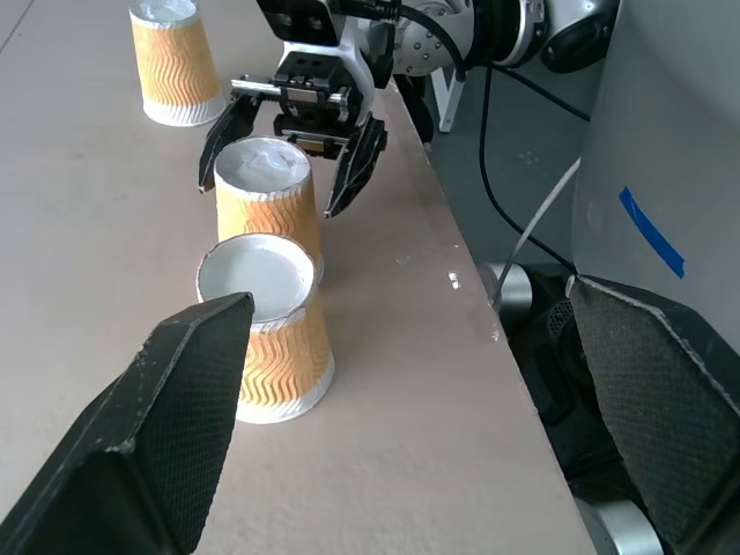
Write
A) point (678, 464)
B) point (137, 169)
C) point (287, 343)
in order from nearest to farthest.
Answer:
point (678, 464) → point (287, 343) → point (137, 169)

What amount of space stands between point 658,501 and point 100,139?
445 millimetres

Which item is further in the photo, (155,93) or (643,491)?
(155,93)

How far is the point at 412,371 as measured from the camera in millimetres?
272

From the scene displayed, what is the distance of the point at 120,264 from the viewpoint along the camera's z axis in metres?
0.303

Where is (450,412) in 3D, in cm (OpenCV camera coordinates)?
(4.5, 7.6, 25.8)

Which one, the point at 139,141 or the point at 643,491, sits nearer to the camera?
the point at 643,491

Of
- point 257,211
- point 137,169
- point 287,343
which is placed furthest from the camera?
point 137,169

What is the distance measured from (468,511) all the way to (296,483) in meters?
0.087

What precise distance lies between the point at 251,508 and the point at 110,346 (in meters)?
0.127

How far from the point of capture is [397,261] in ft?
1.069

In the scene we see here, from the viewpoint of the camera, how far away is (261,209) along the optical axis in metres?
0.243

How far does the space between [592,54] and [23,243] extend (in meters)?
0.443

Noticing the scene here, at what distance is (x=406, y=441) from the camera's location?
0.246 meters

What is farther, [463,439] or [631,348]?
[463,439]

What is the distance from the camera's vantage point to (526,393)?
268mm

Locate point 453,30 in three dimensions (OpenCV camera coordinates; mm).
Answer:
(65, -193, 352)

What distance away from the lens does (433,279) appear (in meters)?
0.318

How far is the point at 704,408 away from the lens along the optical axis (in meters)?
0.061

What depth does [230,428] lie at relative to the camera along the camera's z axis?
0.087 meters

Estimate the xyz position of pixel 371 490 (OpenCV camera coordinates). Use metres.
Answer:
(0.001, 0.107, 0.229)

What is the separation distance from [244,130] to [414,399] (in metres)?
0.196

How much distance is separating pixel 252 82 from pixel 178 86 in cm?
13.5
